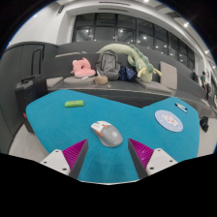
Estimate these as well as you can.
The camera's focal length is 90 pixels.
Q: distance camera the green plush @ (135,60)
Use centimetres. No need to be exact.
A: About 102 centimetres
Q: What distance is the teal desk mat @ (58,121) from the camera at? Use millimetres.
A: About 327 millimetres
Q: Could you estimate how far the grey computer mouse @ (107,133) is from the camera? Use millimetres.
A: About 257 millimetres
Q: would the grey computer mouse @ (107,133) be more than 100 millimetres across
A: No
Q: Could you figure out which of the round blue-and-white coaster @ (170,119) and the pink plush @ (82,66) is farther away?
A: The pink plush
